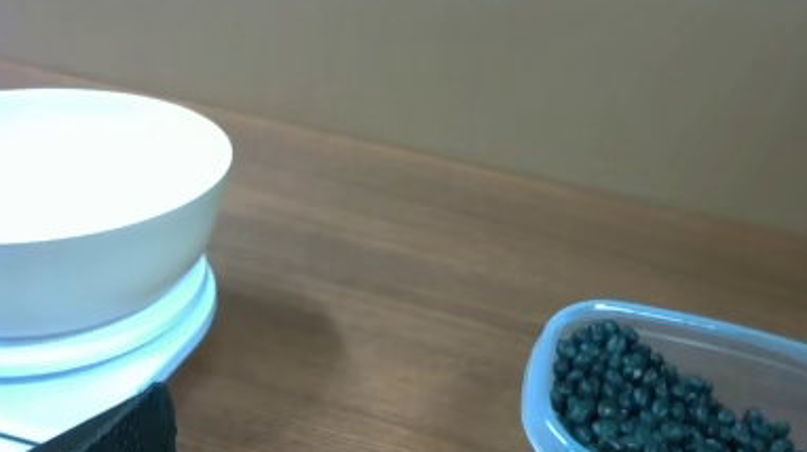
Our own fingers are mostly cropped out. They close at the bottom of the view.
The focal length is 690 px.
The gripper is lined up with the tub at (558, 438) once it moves 18 mm right and 120 mm down.
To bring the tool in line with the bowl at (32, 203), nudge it left.
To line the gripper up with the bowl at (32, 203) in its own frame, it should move 265 mm left and 96 mm down.
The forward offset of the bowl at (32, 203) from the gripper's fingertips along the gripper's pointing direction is 262 mm.
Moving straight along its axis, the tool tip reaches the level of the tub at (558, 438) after 118 mm.
